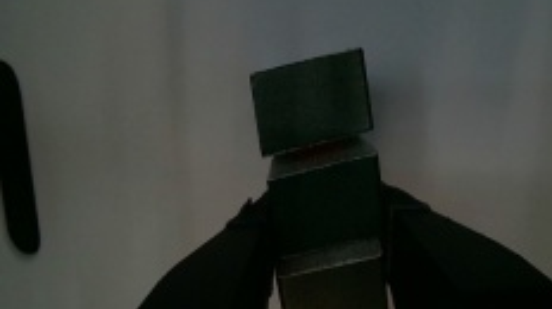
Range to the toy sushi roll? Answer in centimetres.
11.6 cm.
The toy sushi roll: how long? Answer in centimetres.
3.5 cm.
